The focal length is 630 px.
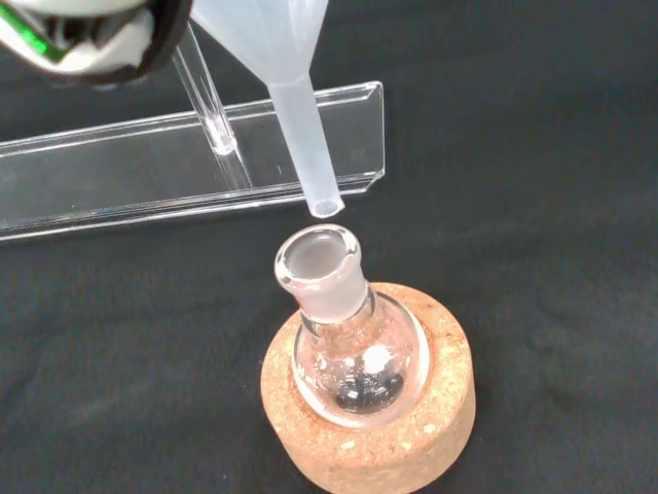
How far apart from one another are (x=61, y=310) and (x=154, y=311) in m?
0.055

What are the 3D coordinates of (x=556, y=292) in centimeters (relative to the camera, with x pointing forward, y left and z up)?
(27.3, -9.7, -1.9)

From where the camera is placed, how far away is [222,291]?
315mm

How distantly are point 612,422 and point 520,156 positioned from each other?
157 mm

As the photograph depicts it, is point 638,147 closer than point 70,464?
No

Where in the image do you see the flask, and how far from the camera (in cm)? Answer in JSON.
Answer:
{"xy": [354, 345], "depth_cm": 20.6}

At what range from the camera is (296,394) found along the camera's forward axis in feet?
0.747

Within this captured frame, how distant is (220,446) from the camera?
255mm

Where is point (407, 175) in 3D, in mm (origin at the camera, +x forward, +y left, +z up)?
(348, -42, 40)

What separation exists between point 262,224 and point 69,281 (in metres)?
0.109

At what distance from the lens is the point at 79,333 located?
0.316 m

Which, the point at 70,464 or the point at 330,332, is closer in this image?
the point at 330,332

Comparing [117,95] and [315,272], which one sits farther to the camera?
[117,95]

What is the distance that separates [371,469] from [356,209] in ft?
0.529

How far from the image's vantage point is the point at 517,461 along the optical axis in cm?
22.6

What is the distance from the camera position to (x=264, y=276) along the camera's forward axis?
317 millimetres

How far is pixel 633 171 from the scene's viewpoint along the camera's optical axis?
1.031 feet

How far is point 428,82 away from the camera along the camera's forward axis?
0.408 m
